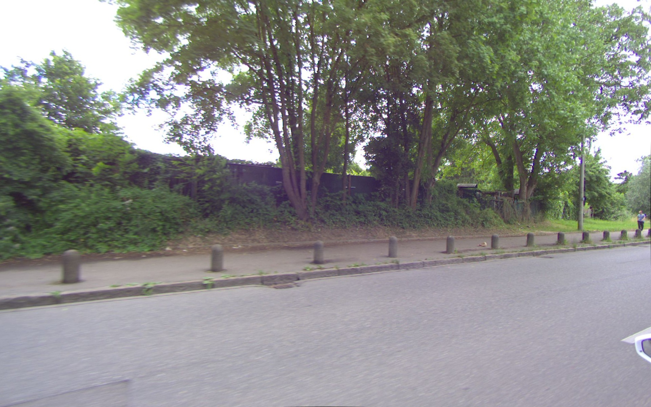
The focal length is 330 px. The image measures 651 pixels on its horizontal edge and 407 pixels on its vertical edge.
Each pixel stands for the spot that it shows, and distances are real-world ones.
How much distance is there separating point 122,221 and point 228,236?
2928mm

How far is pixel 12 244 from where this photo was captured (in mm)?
7712

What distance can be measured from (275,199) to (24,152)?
24.2 ft

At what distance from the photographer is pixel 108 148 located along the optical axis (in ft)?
32.1

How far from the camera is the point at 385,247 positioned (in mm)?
11048

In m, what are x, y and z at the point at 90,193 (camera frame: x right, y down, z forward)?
(-6.56, -0.33, 9.22)

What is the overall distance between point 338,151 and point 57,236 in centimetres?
1000

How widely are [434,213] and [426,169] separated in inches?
92.7

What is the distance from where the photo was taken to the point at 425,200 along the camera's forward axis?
17.0 metres

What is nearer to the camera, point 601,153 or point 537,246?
point 537,246

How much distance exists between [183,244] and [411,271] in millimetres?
6487

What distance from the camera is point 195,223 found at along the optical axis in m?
10.5

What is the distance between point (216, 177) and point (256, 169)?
2.56 meters

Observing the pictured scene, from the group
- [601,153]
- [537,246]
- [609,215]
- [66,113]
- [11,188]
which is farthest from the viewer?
[609,215]

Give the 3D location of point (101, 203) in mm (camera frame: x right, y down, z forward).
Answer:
(-6042, -57, 8891)

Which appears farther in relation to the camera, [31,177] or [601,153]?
[601,153]

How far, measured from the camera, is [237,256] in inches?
335

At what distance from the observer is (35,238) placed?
8053 millimetres

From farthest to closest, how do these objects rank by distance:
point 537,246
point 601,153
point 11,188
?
point 601,153
point 537,246
point 11,188

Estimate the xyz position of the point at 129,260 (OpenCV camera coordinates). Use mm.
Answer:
(-4459, 1167, 7475)

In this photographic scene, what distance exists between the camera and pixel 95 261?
723 centimetres

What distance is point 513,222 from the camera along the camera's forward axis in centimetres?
2330

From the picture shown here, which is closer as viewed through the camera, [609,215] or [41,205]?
[41,205]
